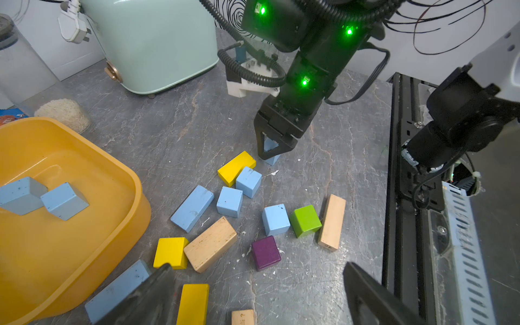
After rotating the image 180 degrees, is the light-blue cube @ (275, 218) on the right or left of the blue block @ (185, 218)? Left.
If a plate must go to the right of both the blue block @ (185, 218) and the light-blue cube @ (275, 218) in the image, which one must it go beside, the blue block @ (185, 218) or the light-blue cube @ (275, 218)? The light-blue cube.
